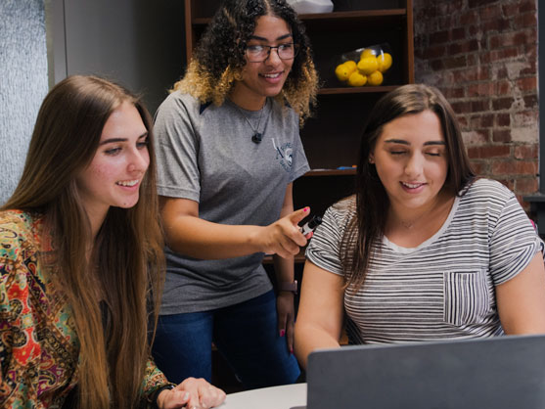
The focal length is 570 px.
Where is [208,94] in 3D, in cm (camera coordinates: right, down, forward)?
(-18, -31, 159)

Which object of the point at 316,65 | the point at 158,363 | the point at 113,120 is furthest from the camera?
the point at 316,65

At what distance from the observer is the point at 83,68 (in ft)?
7.17

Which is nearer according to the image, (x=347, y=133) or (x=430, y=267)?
(x=430, y=267)

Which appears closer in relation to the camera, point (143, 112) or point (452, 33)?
point (143, 112)

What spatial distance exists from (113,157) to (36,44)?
2.96 feet

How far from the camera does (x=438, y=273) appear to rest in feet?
4.34

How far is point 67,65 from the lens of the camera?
2.03 metres

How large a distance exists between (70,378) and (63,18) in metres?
1.38

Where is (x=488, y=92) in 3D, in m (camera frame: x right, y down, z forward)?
(1.06, -0.55, 2.82)

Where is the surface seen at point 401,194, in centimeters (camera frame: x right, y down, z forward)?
(31, -2, 138)

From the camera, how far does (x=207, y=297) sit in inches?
62.0

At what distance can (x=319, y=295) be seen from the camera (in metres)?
1.41

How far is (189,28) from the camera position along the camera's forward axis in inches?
101

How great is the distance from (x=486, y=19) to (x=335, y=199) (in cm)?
114

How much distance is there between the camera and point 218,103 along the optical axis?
1585 millimetres

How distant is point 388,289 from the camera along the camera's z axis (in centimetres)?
135

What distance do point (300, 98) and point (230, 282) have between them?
0.61 meters

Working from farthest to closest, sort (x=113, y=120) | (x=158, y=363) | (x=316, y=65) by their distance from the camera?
(x=316, y=65), (x=158, y=363), (x=113, y=120)

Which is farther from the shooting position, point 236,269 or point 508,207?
point 236,269

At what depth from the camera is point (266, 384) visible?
5.59ft

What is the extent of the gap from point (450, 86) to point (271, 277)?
133cm

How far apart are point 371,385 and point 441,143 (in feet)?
2.55
